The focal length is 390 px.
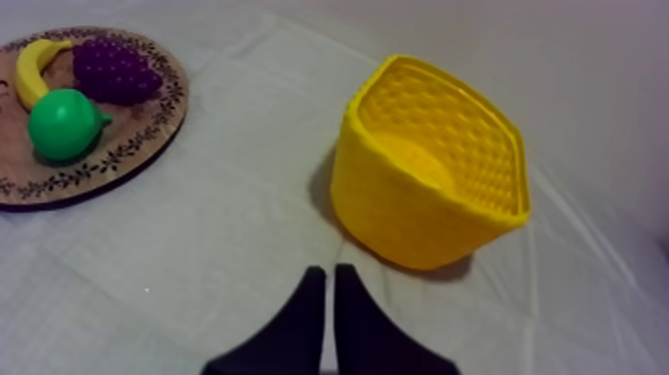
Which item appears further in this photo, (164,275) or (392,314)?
(392,314)

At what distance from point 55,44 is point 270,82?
0.284 metres

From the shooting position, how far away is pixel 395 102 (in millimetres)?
449

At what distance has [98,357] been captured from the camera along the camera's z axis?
0.196 meters

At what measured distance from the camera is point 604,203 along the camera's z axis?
632mm

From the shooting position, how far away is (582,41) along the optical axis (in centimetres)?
52.2

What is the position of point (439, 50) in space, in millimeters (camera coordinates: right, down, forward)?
(154, -227, 595)

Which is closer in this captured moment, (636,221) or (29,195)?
(29,195)

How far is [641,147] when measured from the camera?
586 millimetres

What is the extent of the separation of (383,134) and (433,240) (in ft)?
0.650

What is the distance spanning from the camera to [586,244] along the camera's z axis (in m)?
0.511

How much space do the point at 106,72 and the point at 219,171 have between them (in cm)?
16.0

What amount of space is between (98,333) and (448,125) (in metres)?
0.424

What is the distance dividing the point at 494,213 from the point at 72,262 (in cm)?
31.6

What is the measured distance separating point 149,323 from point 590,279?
1.742 feet

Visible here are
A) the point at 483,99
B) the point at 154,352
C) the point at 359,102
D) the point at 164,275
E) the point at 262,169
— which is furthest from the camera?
the point at 483,99

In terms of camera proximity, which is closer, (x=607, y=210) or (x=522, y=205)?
(x=522, y=205)

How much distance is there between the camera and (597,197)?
636 millimetres

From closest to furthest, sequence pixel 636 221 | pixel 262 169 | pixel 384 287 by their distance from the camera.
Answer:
1. pixel 384 287
2. pixel 262 169
3. pixel 636 221

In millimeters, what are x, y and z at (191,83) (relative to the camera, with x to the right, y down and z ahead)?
(-177, -121, 410)

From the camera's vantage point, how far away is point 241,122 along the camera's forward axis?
397 millimetres

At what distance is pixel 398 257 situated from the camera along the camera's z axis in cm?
33.5

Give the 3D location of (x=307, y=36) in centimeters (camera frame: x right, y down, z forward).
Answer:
(-6.2, -24.4, 58.7)
